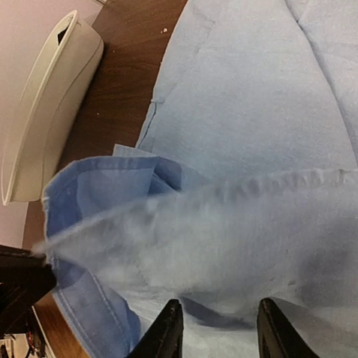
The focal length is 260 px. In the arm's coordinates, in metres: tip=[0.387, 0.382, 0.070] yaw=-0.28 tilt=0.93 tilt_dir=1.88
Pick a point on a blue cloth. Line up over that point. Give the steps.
Blue cloth: pixel (257, 223)
Going straight down, the gripper lands at: (256, 300)
Gap right in the picture ≈ 0.003 m
Gap up in the picture ≈ 0.039 m
Picture right, in the arm's axes = (cos(yaw), sin(yaw)) = (cos(-0.28), sin(-0.28)) = (0.961, -0.276)
Picture up, in the arm's axes = (-sin(yaw), cos(yaw)) = (0.276, 0.961)
Move = gap right × picture right + gap up × picture up = 0.003 × (0.961, -0.276) + 0.039 × (0.276, 0.961) = (0.014, 0.037) m
Goal = tip + move = (0.387, 0.382) + (0.014, 0.037) = (0.401, 0.419) m
Distance to move = √(0.014² + 0.037²) = 0.040 m
Lined up before the move (within 0.02 m)? 0.040 ≥ 0.02, so no
